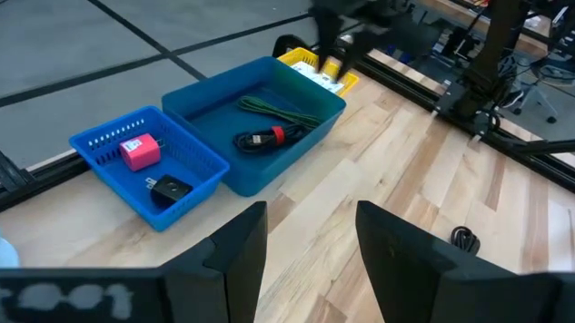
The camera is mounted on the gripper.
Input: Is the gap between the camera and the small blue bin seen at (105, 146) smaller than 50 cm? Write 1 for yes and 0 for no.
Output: 1
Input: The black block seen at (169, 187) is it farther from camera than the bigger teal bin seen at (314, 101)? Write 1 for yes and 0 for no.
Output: 0
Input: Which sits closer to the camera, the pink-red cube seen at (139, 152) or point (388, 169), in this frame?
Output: pink-red cube seen at (139, 152)
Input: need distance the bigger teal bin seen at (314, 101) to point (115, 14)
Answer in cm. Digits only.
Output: 256.8
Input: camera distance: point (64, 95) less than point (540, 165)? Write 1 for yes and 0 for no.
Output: 0
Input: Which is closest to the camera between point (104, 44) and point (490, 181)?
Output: point (490, 181)
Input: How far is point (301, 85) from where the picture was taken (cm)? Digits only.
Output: 55.1
